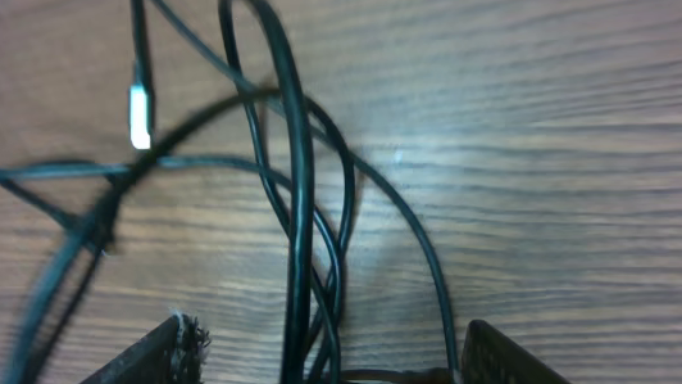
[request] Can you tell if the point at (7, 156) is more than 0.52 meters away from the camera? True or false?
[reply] False
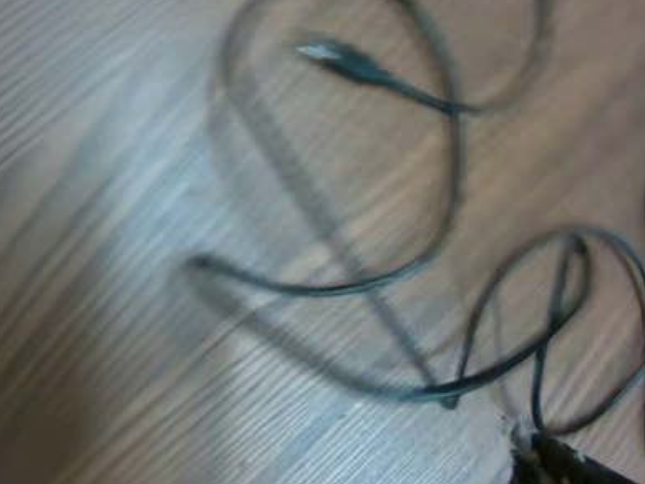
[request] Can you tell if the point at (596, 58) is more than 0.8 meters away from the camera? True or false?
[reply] False
